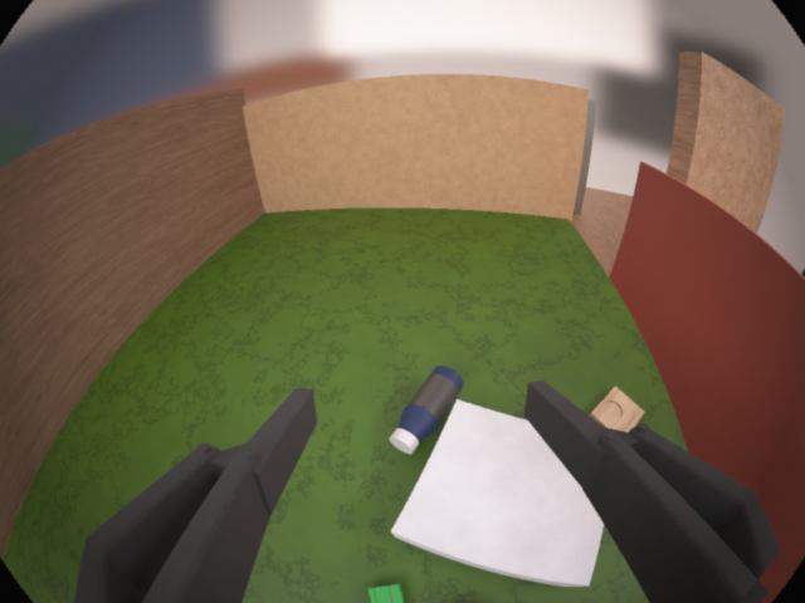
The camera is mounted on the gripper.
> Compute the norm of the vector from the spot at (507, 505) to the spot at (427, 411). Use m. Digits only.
0.13
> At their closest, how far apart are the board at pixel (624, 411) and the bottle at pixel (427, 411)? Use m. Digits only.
0.17
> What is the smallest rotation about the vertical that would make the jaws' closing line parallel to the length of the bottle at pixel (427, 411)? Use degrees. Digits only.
56
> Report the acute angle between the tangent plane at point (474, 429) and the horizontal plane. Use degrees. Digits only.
0
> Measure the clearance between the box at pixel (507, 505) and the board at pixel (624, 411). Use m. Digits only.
0.04
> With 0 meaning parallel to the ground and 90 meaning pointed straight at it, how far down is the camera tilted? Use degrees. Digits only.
38
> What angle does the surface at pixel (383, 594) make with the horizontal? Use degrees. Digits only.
0
